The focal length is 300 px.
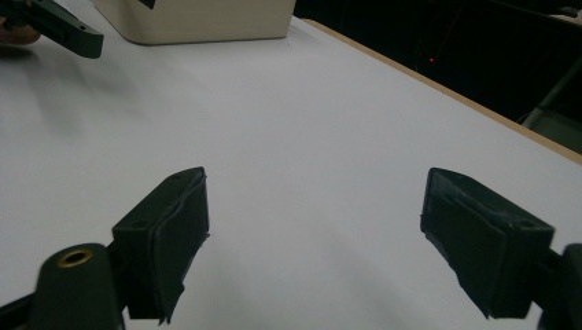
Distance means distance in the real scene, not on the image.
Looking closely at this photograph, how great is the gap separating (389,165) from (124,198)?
0.204m

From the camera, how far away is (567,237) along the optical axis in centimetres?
23.4

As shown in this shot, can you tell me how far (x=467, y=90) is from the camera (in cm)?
161.2

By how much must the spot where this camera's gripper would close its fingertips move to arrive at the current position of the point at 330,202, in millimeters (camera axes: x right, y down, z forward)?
(19, 20, 97)

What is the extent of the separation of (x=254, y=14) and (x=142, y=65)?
7.00 inches

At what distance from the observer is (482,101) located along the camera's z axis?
1.556 meters

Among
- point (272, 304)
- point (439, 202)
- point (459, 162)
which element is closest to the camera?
point (439, 202)

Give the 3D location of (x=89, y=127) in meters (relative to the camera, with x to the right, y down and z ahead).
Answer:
(-0.149, -0.028, 0.220)

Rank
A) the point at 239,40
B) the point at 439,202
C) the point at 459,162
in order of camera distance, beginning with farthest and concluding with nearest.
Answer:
1. the point at 239,40
2. the point at 459,162
3. the point at 439,202

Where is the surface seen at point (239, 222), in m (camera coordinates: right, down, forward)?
(-0.031, 0.035, 0.181)

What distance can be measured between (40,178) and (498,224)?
0.224 meters

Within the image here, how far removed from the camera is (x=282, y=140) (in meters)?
0.255

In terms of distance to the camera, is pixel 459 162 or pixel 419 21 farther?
pixel 419 21

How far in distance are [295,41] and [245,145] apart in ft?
0.977

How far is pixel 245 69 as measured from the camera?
13.99 inches

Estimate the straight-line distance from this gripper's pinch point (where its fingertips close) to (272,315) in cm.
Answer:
7.4

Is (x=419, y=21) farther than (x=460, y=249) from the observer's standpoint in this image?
Yes

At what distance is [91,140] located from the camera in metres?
0.209

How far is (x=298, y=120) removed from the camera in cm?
28.8

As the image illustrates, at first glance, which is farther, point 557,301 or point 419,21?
point 419,21

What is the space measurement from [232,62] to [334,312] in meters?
0.308

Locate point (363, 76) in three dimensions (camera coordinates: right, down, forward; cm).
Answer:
(10.1, -12.3, 41.5)

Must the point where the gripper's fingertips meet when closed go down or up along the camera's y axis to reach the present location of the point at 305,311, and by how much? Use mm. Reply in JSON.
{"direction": "down", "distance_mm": 66}

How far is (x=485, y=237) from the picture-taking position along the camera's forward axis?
69 millimetres

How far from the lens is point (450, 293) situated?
17.2cm

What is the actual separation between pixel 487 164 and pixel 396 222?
157 mm

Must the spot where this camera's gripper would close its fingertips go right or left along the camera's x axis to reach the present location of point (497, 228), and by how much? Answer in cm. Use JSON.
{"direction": "right", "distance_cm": 3.7}
